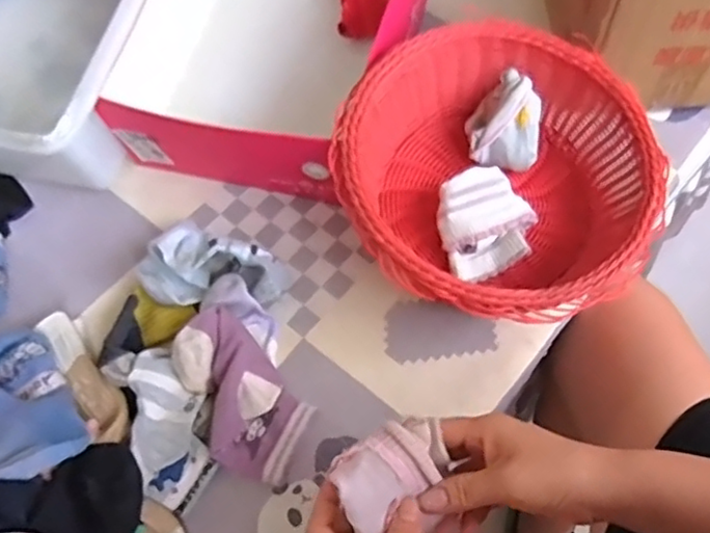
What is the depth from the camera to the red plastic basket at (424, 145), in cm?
59.1
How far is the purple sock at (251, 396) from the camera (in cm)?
54.8
